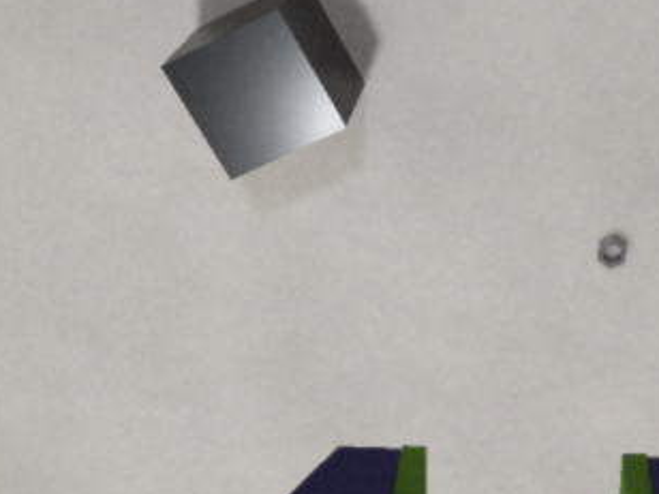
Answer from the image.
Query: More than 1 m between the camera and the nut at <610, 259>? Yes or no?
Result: No.
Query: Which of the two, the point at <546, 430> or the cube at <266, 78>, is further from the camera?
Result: The point at <546, 430>.
